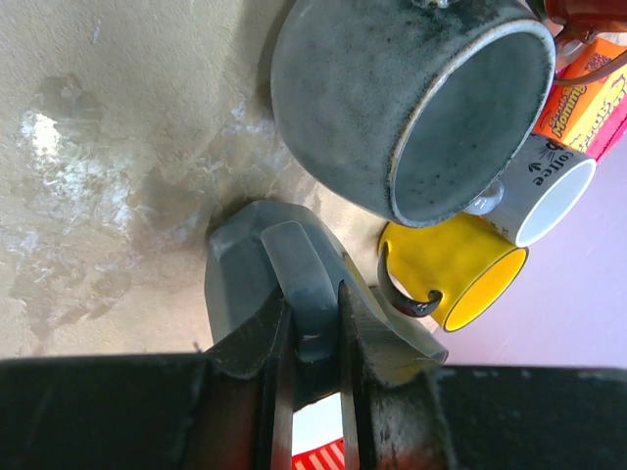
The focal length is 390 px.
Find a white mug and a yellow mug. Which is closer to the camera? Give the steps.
White mug: pixel (547, 176), depth: about 22.3 cm
Yellow mug: pixel (456, 263), depth: about 27.0 cm
Depths: 22.3 < 27.0
Closer to the camera: white mug
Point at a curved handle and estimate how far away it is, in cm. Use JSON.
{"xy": [414, 308], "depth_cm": 26.1}
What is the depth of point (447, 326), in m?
0.297
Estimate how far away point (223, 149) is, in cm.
18.3
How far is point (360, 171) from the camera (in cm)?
13.0
